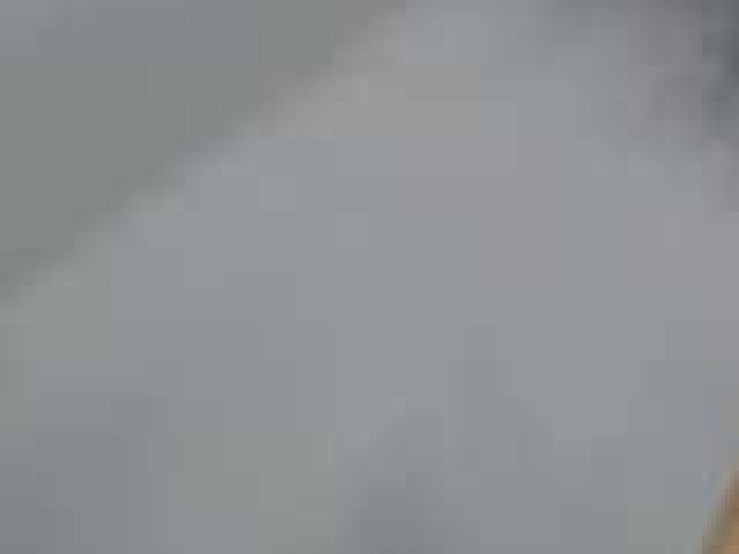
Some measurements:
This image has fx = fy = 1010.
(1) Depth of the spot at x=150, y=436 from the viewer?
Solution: I'd estimate 7.5 inches.
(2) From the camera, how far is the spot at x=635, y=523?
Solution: Looks like 8.3 inches.
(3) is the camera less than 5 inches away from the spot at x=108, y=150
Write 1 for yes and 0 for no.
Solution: 0
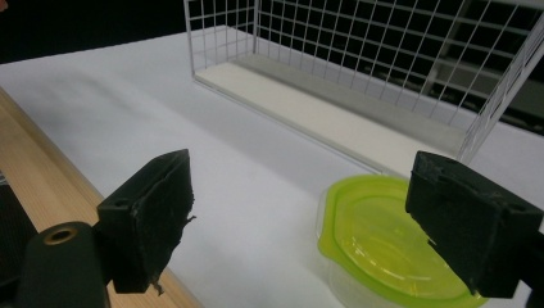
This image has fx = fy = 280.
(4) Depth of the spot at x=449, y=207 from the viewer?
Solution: I'd estimate 3.0 inches.
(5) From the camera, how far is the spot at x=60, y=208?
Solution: Looks like 10.5 inches.
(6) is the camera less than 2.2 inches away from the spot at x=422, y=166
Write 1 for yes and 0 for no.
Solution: 0
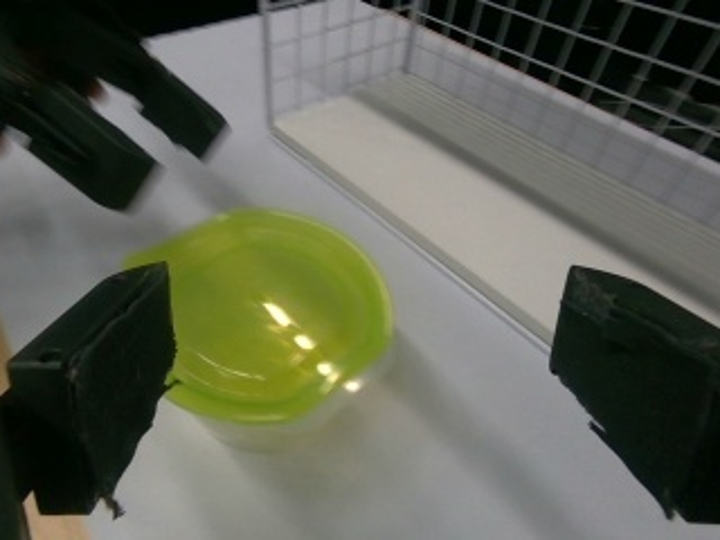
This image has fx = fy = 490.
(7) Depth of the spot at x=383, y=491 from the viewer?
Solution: I'd estimate 8.2 inches.
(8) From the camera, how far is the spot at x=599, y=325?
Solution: Looks like 3.3 inches.
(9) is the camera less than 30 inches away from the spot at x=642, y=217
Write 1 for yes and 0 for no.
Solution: 1
